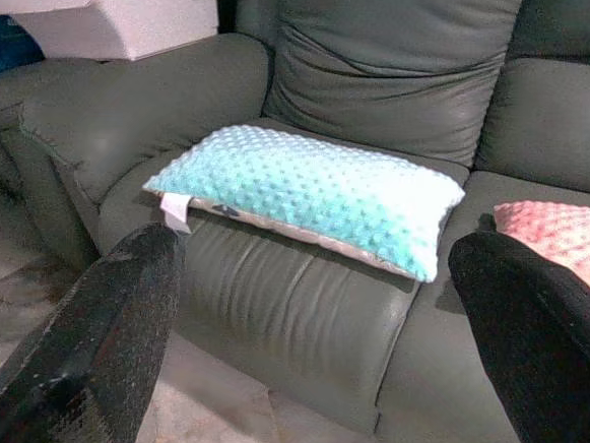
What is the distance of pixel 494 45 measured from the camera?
31.49 inches

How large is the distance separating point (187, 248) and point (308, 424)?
1.495 ft

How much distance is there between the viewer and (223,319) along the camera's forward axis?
0.601 m

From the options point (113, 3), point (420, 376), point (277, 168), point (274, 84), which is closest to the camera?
point (420, 376)

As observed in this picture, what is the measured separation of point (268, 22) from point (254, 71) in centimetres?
13.8

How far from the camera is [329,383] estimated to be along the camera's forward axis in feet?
1.826

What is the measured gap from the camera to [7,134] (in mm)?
821

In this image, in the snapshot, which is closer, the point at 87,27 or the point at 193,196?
the point at 193,196

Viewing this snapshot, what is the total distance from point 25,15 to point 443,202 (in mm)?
905

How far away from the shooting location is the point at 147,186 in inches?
24.74

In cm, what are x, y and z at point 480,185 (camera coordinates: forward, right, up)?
(79.4, 35.7, 6.9)

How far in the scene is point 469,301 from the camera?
0.096 m

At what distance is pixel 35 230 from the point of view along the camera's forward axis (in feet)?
3.537

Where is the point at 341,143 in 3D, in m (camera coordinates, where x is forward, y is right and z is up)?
(0.882, 0.101, 0.166)

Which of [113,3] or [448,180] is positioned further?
[113,3]

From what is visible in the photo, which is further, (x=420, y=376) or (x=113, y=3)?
(x=113, y=3)

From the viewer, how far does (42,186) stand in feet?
2.933

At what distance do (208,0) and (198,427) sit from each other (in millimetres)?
954

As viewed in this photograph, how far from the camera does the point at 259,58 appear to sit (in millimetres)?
988

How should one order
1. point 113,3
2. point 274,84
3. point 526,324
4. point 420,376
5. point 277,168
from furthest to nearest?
1. point 274,84
2. point 113,3
3. point 277,168
4. point 420,376
5. point 526,324

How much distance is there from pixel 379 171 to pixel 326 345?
0.245 metres

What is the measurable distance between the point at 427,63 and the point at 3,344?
3.744 feet

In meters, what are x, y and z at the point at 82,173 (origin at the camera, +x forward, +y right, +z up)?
(0.672, -0.350, 0.080)
